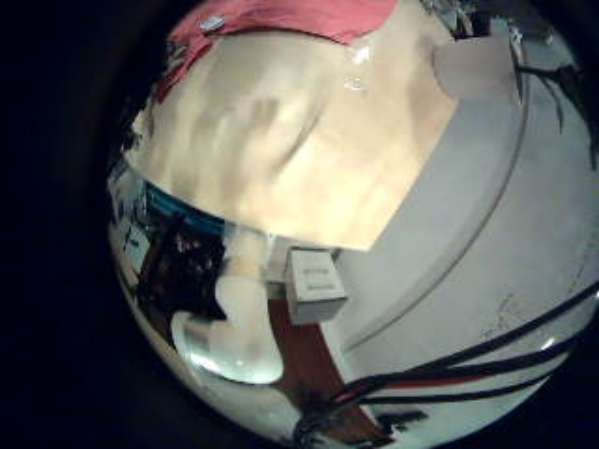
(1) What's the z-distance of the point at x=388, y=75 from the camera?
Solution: Roughly 23.1 cm.
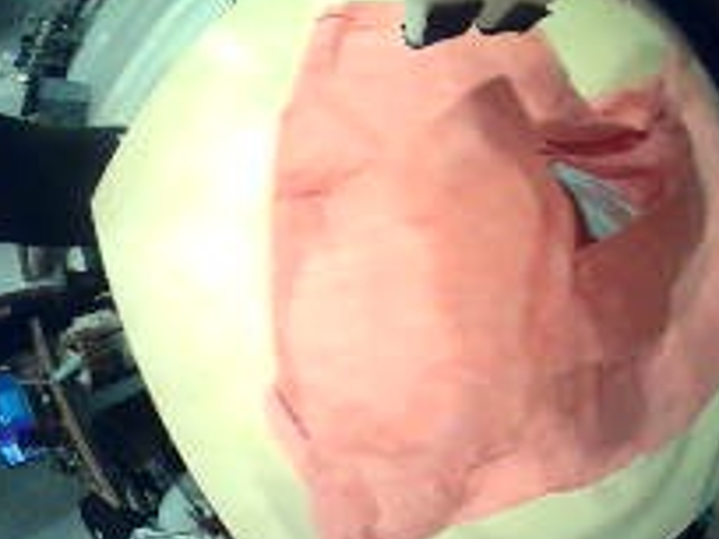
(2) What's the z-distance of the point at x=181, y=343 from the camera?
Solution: Roughly 23.5 cm.
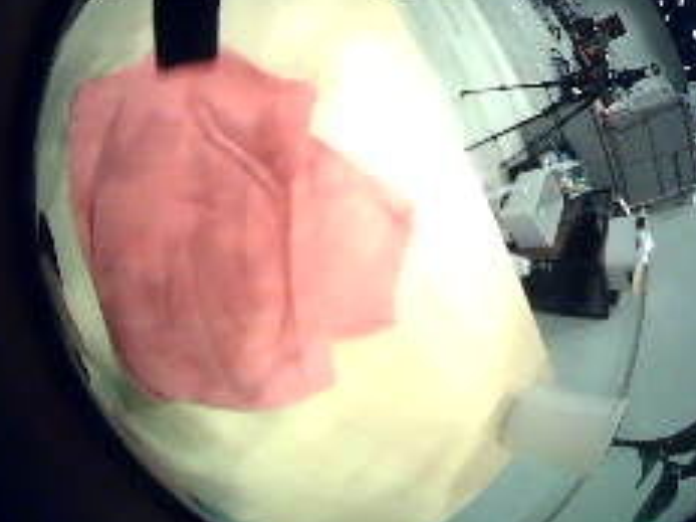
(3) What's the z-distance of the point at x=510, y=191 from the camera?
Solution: Roughly 102.4 cm.
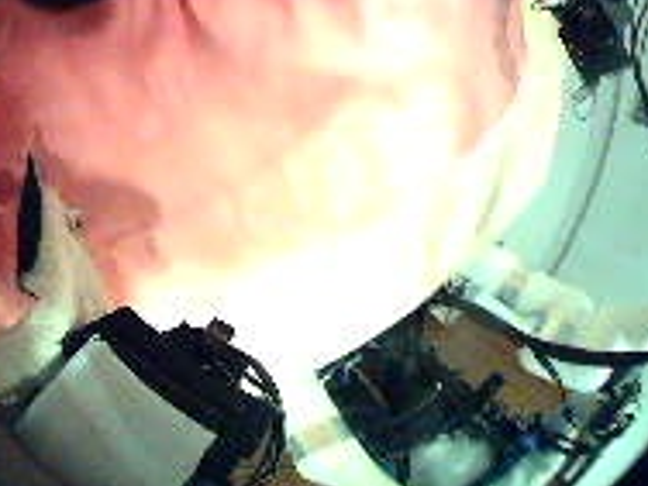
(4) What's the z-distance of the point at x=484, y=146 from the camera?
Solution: Roughly 30.3 cm.
